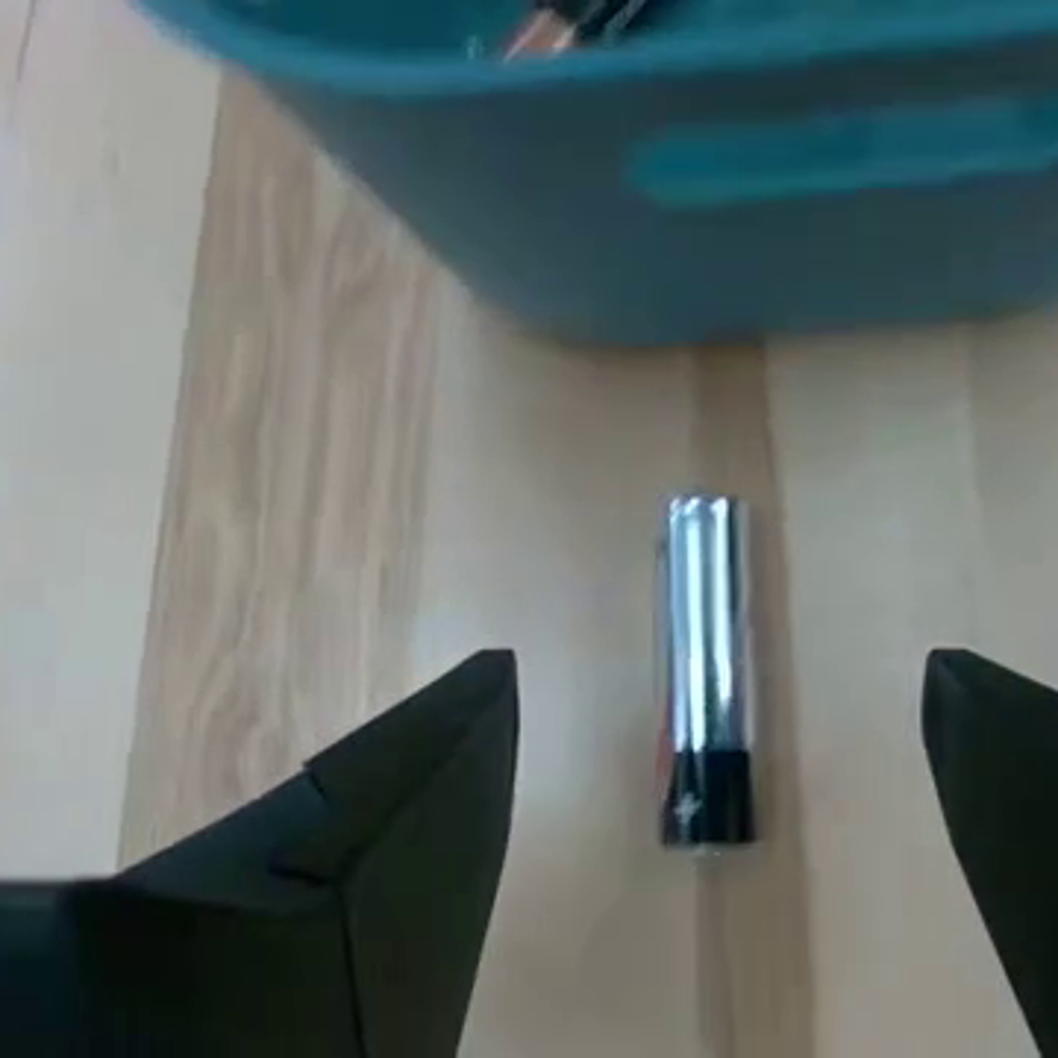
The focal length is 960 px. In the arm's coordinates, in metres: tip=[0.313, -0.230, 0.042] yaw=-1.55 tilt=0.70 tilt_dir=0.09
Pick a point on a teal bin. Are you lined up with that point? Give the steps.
Teal bin: pixel (859, 177)
Where the gripper would land, going straight down: (713, 741)
Offset right in the picture ≈ 0.016 m
Offset up in the picture ≈ 0.051 m
Picture right, in the arm's axes = (cos(yaw), sin(yaw)) = (cos(-1.55), sin(-1.55)) = (0.021, -1.000)
Picture up, in the arm's axes = (-sin(yaw), cos(yaw)) = (1.000, 0.021)
Move = offset right * picture right + offset up * picture up = 0.016 * (0.021, -1.000) + 0.051 * (1.000, 0.021) = (0.051, -0.015) m
New position = tip + move = (0.313, -0.230) + (0.051, -0.015) = (0.364, -0.245) m
Length of the move = sqrt(0.051^2 + (-0.015)^2) = 0.053 m
Lined up (within 0.02 m)? 0.053 >= 0.02, so no
